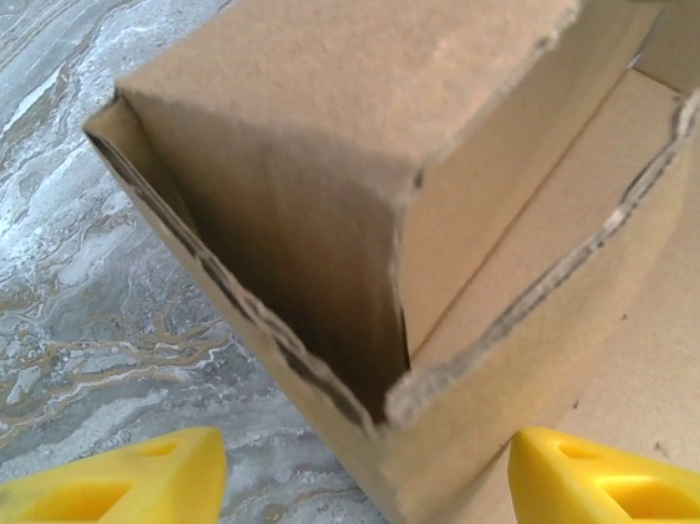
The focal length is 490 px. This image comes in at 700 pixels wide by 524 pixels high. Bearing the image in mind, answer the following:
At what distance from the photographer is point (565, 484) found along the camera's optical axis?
6.8cm

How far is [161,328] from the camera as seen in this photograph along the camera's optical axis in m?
0.213

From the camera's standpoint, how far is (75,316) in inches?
8.43

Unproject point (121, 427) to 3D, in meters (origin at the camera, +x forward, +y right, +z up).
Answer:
(0.191, -0.090, -0.066)

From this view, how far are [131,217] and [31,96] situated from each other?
0.362 ft

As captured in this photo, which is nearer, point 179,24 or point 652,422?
point 652,422

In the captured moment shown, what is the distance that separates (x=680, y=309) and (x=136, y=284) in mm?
249

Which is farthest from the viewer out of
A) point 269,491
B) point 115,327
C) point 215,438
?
point 115,327

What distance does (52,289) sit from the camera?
0.721 ft

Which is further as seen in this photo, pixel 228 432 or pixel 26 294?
pixel 26 294

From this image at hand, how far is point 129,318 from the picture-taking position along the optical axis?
214mm

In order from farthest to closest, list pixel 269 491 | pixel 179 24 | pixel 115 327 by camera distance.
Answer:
pixel 179 24, pixel 115 327, pixel 269 491

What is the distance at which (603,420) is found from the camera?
19.5 centimetres

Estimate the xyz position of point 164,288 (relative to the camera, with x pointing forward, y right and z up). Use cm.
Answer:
(22.2, -8.4, -1.2)

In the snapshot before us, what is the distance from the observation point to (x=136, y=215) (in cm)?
24.0

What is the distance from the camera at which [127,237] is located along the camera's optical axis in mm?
235

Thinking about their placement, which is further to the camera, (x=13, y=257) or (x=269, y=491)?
(x=13, y=257)

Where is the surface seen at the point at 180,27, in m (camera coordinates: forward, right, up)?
(0.313, -0.107, 0.149)

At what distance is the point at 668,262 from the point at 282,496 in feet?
0.672

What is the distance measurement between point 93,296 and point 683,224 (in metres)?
0.285

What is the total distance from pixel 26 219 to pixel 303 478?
182mm

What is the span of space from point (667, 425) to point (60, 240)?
28.1 centimetres

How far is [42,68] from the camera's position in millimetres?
290
